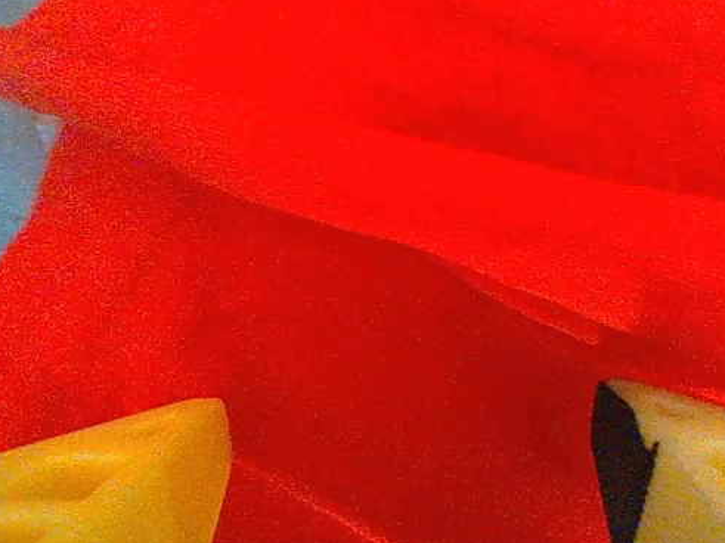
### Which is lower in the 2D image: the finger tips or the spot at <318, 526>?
The spot at <318, 526>

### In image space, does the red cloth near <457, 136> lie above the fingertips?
Yes

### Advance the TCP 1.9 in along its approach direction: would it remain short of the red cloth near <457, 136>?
No

